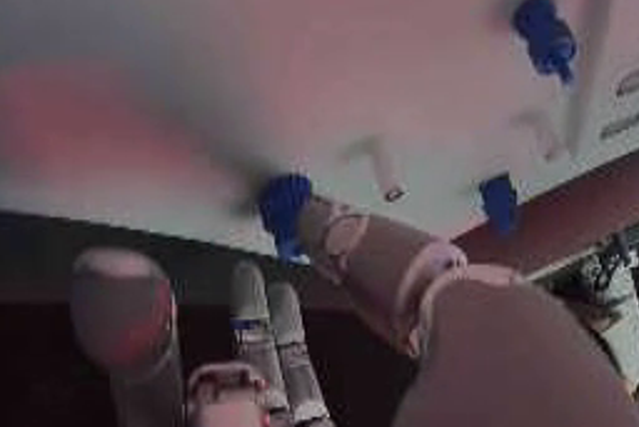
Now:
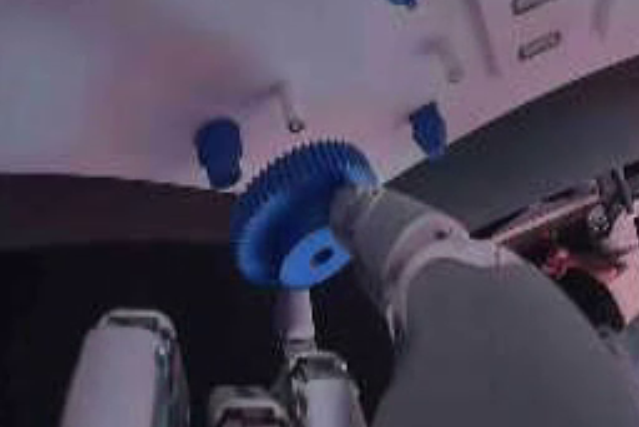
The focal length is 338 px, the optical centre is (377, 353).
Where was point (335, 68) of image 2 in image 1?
[438, 131]
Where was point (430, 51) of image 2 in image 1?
[525, 124]
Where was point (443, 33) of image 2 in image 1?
[543, 107]
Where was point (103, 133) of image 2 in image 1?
[149, 174]
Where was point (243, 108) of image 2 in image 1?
[330, 166]
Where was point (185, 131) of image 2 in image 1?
[252, 183]
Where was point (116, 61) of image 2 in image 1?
[189, 71]
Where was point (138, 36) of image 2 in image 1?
[230, 41]
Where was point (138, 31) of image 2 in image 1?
[232, 33]
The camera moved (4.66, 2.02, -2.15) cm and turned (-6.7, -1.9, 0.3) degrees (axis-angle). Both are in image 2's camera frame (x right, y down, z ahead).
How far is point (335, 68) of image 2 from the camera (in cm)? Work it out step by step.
In image 1: (438, 131)
Lens distortion: too large to triangulate
Estimated depth ≈ 13.3 cm
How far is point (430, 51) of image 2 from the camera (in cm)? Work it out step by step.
In image 1: (525, 124)
Lens distortion: too large to triangulate
Estimated depth ≈ 14.0 cm
